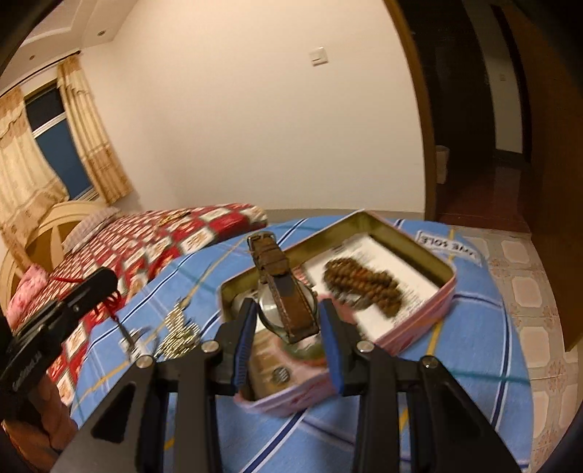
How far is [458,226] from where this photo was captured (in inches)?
42.20

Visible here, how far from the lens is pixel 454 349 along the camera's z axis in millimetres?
134

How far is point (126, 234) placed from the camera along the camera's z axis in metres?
0.834

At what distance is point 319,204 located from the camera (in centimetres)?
147.1

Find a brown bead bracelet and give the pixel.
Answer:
(361, 284)

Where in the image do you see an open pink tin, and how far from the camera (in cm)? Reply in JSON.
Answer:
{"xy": [419, 320], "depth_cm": 14.2}

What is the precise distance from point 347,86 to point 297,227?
0.999m

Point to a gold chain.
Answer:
(179,324)

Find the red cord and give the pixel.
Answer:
(113, 307)

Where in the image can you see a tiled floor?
(528,291)

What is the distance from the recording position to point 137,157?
1.833 metres

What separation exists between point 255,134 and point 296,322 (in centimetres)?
146.4

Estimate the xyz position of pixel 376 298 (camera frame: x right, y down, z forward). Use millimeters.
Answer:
(85, 46, 191)

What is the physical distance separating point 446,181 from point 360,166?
3.391 feet

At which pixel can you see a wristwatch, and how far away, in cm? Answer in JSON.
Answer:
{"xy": [282, 309], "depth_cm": 11.3}

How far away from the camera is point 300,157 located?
1305 millimetres

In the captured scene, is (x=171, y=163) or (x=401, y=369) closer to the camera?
(x=401, y=369)

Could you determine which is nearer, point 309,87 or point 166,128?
point 309,87

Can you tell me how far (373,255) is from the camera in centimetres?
25.4

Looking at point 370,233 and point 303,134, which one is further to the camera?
point 303,134

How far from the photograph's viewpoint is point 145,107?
153.5 centimetres

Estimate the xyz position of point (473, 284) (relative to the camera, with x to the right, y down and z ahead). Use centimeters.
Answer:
(19.5, 3.7, 16.8)

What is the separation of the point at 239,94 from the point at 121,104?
4.928 feet
